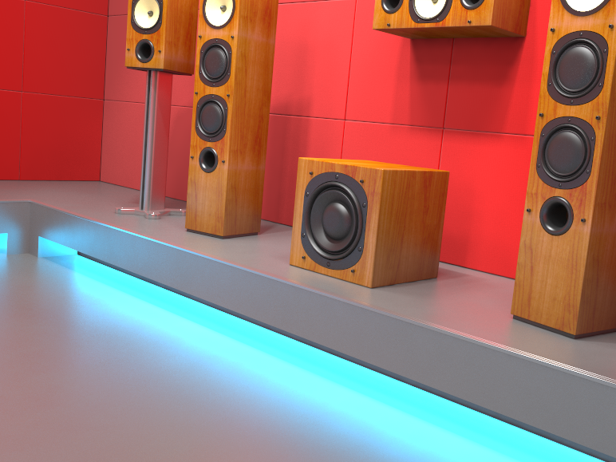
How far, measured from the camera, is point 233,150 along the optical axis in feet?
8.90

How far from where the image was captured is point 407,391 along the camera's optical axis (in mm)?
1998

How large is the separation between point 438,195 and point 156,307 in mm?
1113

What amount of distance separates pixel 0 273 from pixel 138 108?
148 centimetres

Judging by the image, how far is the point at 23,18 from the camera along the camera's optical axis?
12.9 feet

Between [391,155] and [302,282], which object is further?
[391,155]

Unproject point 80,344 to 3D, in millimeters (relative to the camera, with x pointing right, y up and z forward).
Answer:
(-687, -342, 2161)

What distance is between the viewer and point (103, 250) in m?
2.87

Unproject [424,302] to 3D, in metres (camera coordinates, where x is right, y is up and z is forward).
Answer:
(0.33, -0.20, 2.00)

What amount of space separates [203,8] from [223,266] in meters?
1.05

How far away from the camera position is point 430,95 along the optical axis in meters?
2.67

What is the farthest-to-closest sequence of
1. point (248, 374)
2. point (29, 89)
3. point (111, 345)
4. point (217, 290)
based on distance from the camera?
point (29, 89) → point (217, 290) → point (111, 345) → point (248, 374)

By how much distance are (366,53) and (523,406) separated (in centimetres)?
173

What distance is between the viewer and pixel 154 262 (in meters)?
2.62

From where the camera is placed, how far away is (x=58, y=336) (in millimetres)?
2218

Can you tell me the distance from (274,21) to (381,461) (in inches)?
72.3

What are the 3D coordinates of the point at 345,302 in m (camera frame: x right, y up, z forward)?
(0.10, -0.20, 1.96)

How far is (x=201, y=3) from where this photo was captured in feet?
8.92

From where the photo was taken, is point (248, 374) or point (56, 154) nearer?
point (248, 374)

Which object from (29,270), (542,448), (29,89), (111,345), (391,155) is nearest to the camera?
(542,448)

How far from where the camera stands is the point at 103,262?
3273mm

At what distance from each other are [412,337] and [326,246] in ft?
1.76
